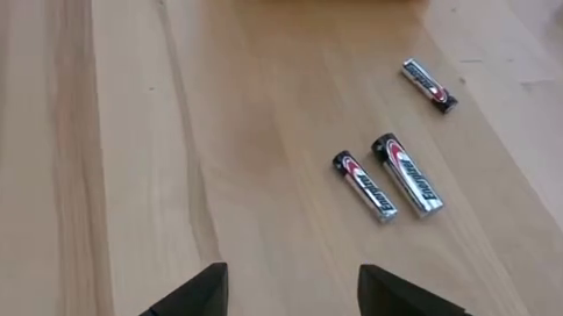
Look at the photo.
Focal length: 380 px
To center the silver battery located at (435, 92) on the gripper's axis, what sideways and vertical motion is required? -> Move the gripper 10.0 cm to the right and 4.4 cm up.
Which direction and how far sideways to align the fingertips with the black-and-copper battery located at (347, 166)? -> It comes to 3.5 cm to the right.
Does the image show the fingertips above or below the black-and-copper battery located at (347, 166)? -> In the image, the fingertips are below the black-and-copper battery located at (347, 166).
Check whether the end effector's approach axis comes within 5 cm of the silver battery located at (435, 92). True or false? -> False.
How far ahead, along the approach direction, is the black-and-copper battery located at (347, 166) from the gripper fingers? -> About 9.5 cm along the axis.
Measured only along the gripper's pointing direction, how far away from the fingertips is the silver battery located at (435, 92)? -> That'd be 15.1 cm.
